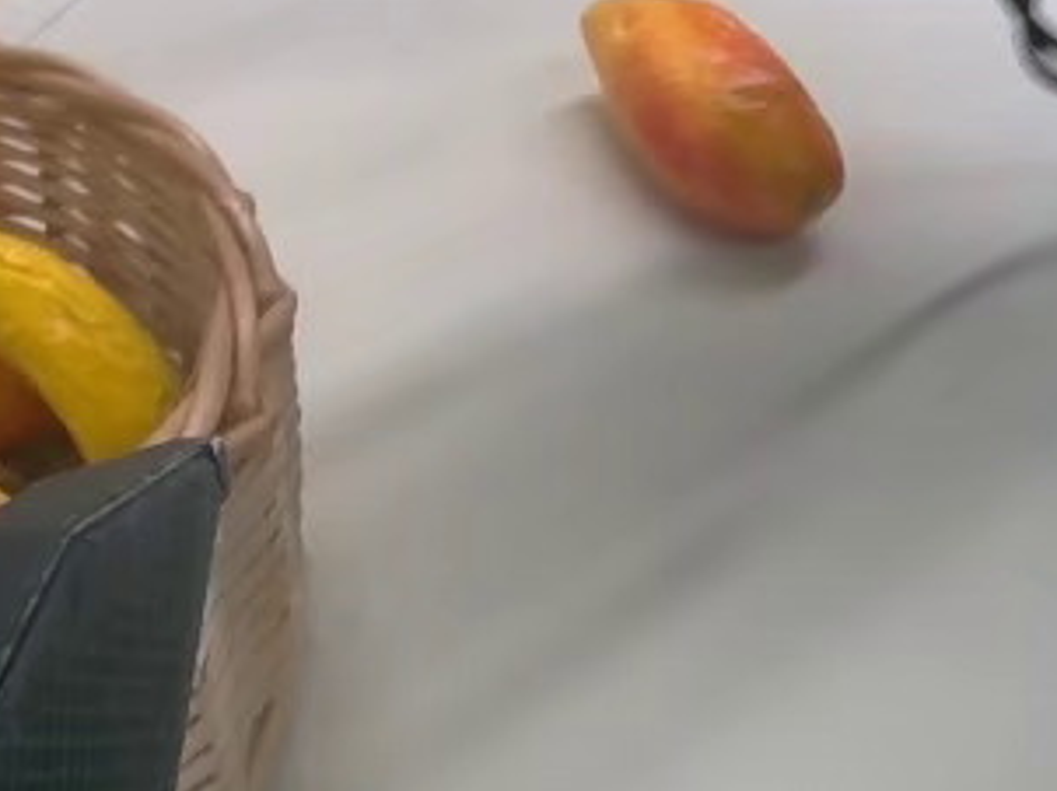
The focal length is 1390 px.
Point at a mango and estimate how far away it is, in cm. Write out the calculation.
Position in the image: (719, 120)
Opposite edges: (637, 161), (777, 56)
Size in pixels = sqrt((777 - 637)**2 + (161 - 56)**2) = 175 px
Actual size ~ 5.5 cm
Distance from the camera = focal length * actual size / size in pixels = 1390 * 5.5 / 175 = 43.7 cm
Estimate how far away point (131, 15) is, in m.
0.524
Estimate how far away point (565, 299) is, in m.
0.409
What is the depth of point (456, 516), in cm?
34.2
